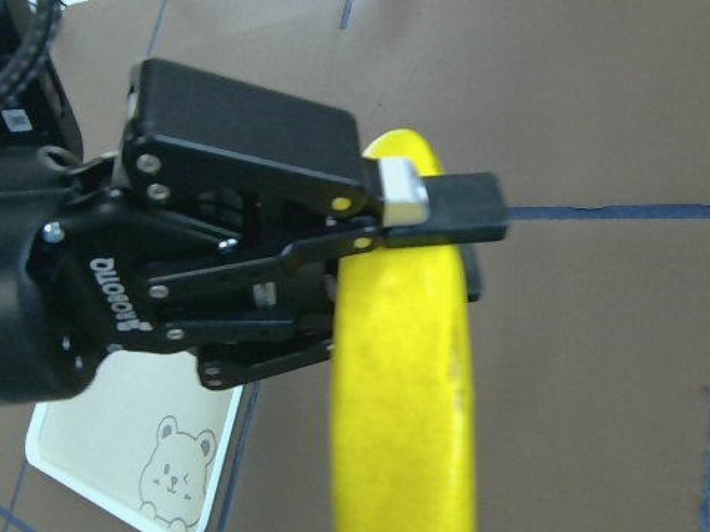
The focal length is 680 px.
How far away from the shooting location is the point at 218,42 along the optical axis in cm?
87.1

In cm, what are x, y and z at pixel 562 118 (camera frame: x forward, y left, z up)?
(50.4, -15.5, 11.0)

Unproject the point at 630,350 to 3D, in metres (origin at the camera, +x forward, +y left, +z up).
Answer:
(0.425, -0.174, -0.054)

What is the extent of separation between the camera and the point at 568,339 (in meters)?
0.455

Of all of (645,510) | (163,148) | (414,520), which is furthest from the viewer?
(645,510)

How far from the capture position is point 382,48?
660 millimetres

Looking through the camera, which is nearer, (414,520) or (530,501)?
(414,520)

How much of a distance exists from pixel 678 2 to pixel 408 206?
375mm

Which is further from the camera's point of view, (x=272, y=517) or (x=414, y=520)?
(x=272, y=517)

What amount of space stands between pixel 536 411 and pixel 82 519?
55.5 cm

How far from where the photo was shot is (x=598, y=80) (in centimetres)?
49.3

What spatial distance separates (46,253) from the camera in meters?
0.198

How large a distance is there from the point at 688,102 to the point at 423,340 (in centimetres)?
33.5

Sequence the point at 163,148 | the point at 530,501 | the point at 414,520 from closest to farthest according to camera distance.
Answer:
the point at 163,148, the point at 414,520, the point at 530,501

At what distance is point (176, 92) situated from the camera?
18.8 centimetres

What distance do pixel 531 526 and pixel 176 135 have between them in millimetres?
364

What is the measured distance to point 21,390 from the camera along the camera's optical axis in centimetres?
20.2

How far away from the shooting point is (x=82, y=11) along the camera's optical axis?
1.205 metres

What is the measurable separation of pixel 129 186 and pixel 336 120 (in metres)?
0.063

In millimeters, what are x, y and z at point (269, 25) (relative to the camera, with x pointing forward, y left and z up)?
(801, 99, 281)

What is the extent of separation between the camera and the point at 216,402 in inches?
26.49

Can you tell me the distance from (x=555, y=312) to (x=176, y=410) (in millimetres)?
419
